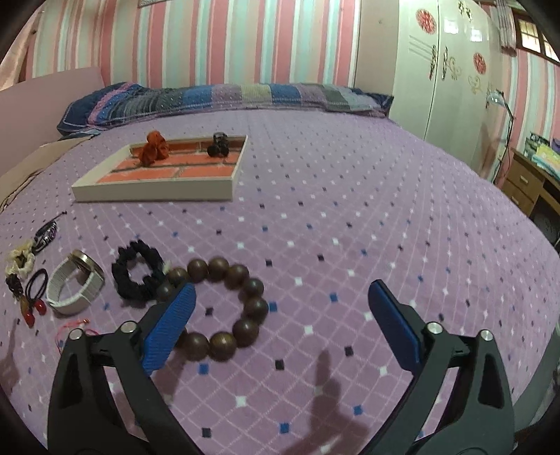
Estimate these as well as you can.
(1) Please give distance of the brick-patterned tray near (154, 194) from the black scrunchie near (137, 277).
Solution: 15.0 cm
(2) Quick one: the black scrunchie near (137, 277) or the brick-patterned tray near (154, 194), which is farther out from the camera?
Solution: the brick-patterned tray
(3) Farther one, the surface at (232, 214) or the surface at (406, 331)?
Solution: the surface at (232, 214)
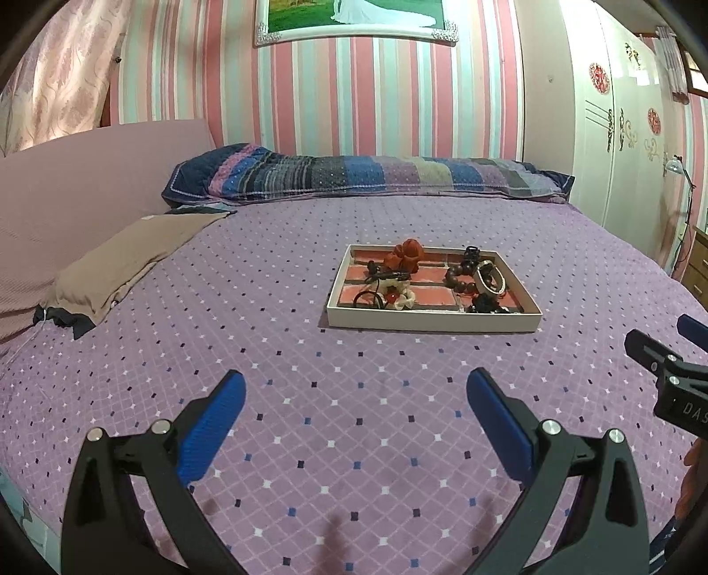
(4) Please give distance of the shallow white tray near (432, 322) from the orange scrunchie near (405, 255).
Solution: 16.6 cm
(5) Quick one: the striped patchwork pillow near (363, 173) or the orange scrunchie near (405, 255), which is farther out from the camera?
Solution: the striped patchwork pillow
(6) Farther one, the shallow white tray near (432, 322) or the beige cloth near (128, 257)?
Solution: the beige cloth
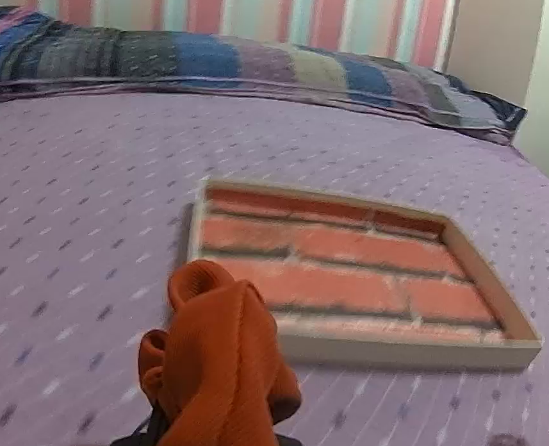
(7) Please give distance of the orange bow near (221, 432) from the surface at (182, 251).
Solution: 32.0 cm
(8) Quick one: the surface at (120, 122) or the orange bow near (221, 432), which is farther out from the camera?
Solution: the surface at (120, 122)
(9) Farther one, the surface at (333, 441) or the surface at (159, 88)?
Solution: the surface at (159, 88)
